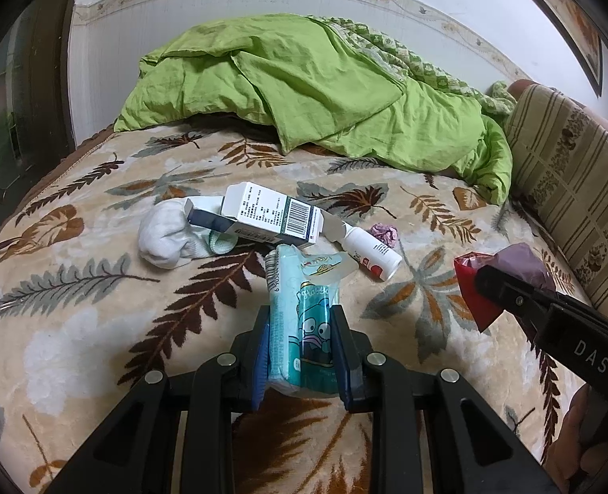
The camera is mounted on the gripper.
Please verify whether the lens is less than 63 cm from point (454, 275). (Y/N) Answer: Y.
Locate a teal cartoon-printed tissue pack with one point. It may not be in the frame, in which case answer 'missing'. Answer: (304, 326)
